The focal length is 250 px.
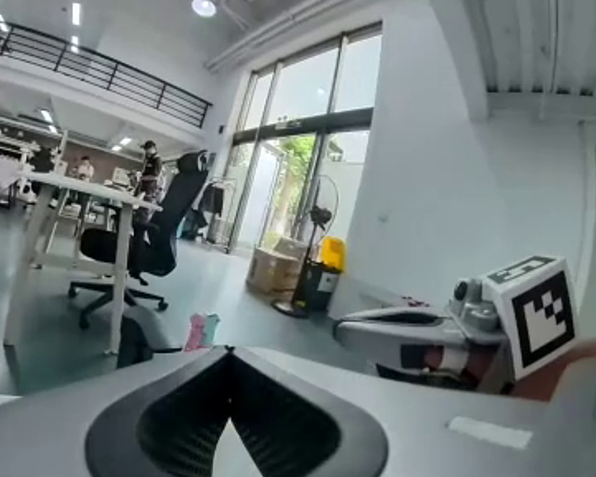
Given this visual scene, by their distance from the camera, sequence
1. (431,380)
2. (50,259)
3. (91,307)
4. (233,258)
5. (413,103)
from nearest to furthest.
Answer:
(431,380) → (50,259) → (91,307) → (413,103) → (233,258)

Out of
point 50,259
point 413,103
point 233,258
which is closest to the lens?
point 50,259

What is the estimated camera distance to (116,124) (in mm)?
5010

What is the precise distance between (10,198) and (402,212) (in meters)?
5.225

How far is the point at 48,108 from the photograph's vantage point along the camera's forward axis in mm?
3895

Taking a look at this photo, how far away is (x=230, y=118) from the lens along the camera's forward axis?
5179mm

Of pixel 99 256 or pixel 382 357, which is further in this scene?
pixel 99 256

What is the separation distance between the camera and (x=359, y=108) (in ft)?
11.412

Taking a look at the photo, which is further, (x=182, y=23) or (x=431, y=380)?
(x=182, y=23)

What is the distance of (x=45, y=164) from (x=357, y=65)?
5573 millimetres

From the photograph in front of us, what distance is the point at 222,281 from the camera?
9.102ft

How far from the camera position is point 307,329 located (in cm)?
217.8

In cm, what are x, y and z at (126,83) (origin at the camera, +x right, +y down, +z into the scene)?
(-371.8, -364.7, 425.4)

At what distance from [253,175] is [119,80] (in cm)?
386.7

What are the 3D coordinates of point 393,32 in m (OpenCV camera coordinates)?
(1.452, -2.716, 2.866)

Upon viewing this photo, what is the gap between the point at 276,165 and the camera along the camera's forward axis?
4.813 meters

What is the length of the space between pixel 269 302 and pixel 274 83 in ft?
14.687

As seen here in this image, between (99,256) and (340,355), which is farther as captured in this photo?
(340,355)

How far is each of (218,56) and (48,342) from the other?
6.623 metres

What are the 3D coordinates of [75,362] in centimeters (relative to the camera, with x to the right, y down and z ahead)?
(-85.8, 52.5, 69.2)

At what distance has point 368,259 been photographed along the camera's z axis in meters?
2.801

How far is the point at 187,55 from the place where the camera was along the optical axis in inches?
198.12

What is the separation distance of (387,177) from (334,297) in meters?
1.448
